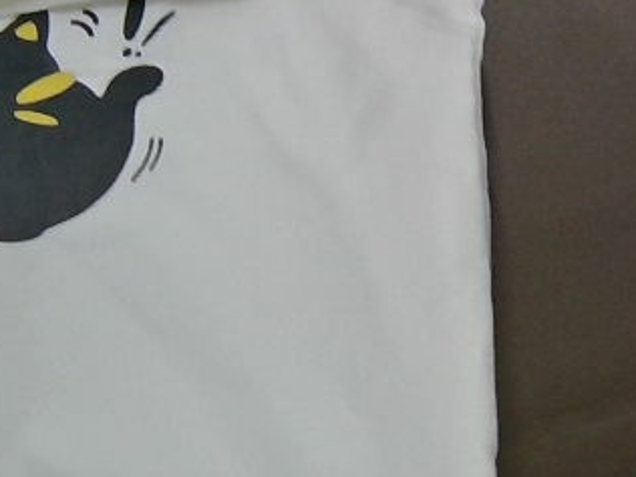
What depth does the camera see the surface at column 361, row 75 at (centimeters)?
About 40.2 centimeters
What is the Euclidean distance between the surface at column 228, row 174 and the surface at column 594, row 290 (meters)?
About 0.165 meters
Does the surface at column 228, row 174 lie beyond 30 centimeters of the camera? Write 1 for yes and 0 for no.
1
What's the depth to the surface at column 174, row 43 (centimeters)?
About 41.0 centimeters
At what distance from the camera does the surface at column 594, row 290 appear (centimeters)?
About 39.7 centimeters
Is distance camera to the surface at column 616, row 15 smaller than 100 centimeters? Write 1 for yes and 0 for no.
1
